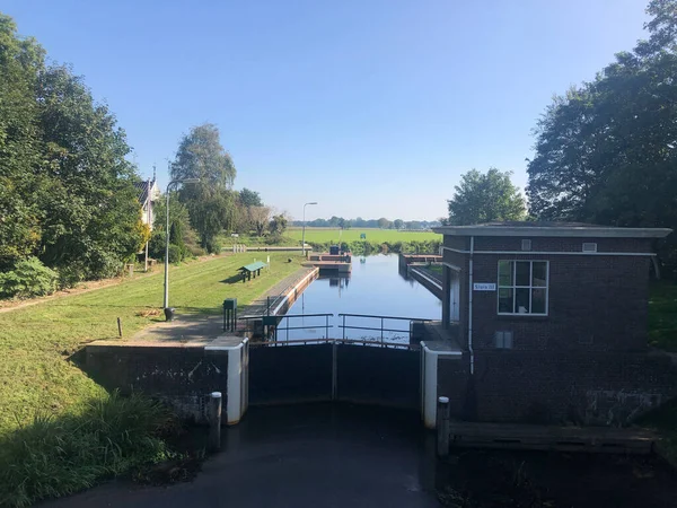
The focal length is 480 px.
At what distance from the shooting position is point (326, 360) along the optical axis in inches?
546

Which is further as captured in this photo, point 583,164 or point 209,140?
point 209,140

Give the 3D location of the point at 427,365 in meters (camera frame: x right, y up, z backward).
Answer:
(2.16, -2.71, -11.77)

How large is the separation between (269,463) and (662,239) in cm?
1724

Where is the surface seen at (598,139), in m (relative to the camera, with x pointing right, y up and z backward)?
(12.52, 5.51, -23.25)

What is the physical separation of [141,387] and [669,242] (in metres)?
19.2

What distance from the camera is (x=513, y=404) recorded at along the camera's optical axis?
11.3 metres

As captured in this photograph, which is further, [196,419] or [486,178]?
[486,178]

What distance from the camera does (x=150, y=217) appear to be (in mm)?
43594

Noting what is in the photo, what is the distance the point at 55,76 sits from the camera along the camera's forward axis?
2011cm

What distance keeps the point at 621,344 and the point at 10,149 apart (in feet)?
61.2

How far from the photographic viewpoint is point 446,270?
1441cm

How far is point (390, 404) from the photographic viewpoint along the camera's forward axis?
13.4 m

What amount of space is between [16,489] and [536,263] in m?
11.3

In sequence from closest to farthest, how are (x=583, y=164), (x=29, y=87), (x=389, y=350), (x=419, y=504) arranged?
(x=419, y=504) → (x=389, y=350) → (x=29, y=87) → (x=583, y=164)

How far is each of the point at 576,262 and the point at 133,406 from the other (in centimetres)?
1051

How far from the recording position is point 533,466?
32.2 ft

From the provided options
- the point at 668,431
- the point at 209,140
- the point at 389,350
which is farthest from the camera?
the point at 209,140

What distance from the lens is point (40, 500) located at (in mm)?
8195

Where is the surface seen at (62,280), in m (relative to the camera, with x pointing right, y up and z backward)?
(-12.43, -1.19, -21.77)

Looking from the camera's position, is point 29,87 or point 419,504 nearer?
point 419,504

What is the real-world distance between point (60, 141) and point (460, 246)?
17.1 meters

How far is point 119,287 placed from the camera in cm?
2402
